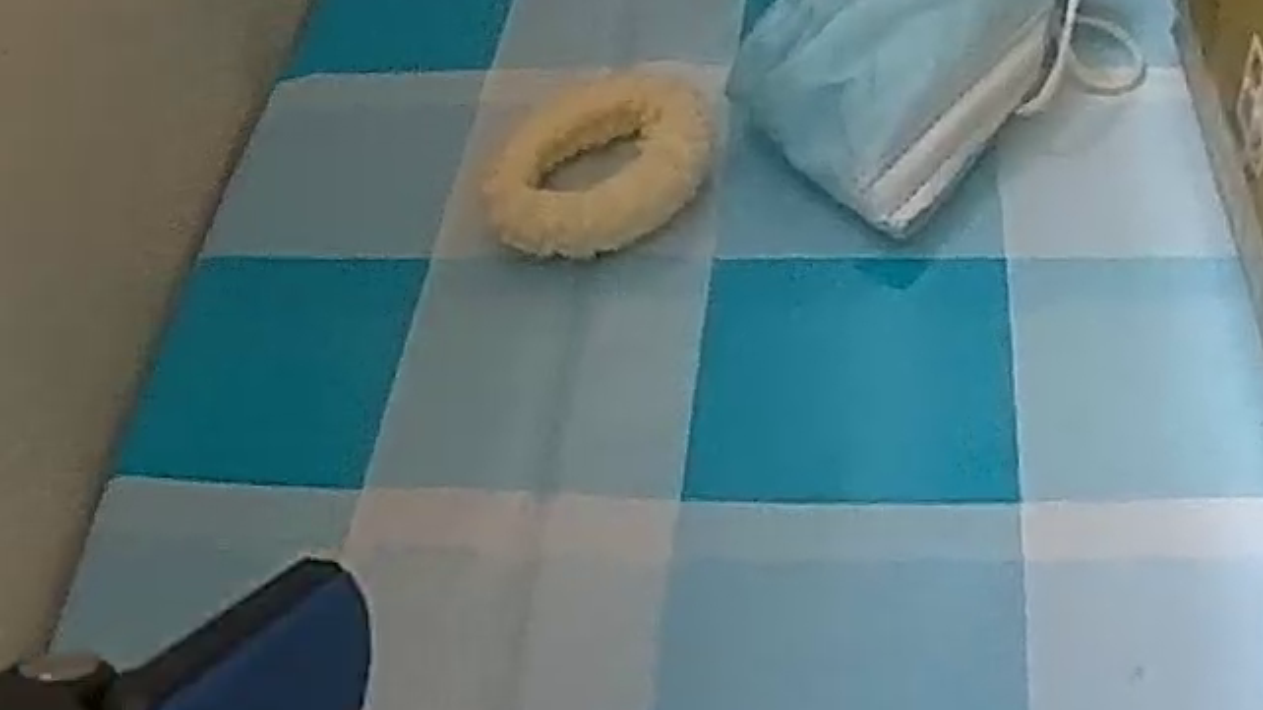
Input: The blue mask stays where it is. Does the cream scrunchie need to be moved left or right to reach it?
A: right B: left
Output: A
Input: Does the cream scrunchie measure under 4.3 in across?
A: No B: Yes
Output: B
